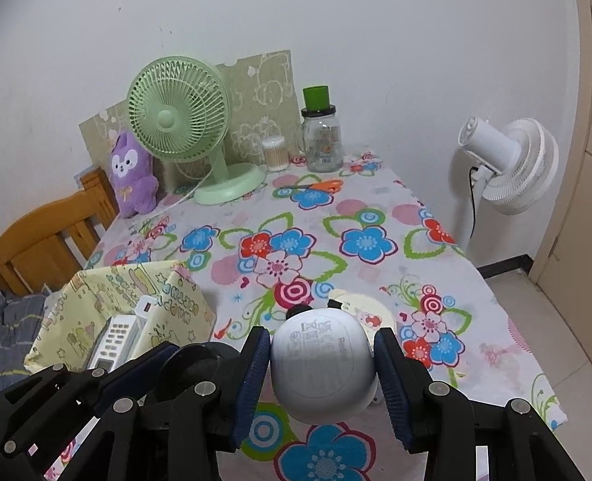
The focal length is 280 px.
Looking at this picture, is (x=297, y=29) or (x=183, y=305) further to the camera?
(x=297, y=29)

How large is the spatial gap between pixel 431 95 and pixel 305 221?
0.538m

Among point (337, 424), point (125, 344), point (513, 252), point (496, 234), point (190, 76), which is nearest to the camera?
point (337, 424)

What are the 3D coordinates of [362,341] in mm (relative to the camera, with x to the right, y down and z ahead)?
(27, 42, 109)

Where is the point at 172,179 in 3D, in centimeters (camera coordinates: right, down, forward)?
(-34.3, -17.0, 71.6)

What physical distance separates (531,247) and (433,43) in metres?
1.082

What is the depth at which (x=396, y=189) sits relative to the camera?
0.502 meters

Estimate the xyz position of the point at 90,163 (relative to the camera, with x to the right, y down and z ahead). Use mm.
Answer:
(-601, -233, 640)

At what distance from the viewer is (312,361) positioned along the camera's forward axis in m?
0.107

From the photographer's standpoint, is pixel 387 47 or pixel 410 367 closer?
pixel 410 367

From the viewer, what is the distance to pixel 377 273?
34.3 cm

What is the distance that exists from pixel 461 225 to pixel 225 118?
873mm

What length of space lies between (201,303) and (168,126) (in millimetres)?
331

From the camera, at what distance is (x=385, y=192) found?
19.67 inches

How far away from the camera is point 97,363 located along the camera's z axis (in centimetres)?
26.5

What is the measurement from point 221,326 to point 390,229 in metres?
0.275

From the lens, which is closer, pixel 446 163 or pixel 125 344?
pixel 125 344

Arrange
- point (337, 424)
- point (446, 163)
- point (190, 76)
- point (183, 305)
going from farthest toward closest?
1. point (446, 163)
2. point (190, 76)
3. point (183, 305)
4. point (337, 424)

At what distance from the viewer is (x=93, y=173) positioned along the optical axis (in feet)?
2.023

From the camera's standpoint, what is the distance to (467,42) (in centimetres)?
53.1

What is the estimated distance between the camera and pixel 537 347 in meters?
0.791

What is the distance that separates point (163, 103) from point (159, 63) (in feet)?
0.256

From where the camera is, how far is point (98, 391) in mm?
87
